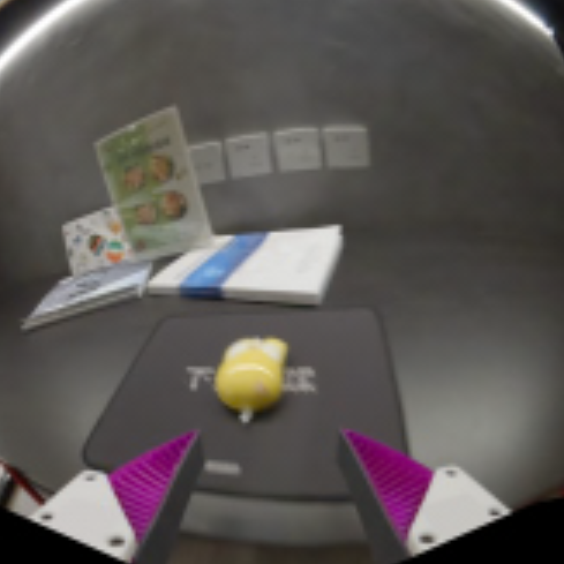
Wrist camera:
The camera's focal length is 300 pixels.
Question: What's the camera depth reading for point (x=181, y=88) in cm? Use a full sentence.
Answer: Point (x=181, y=88) sits 54.2 cm from the camera.

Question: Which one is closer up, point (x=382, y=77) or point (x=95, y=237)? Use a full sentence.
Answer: Between point (x=382, y=77) and point (x=95, y=237), the lens is nearest to point (x=382, y=77).

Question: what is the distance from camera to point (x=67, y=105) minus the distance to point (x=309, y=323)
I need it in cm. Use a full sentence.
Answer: In this image, point (x=67, y=105) is behind point (x=309, y=323) by roughly 17.1 cm.

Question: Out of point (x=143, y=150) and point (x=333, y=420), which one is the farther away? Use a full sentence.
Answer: Of the pair point (x=143, y=150) and point (x=333, y=420), the one farther out is point (x=143, y=150).

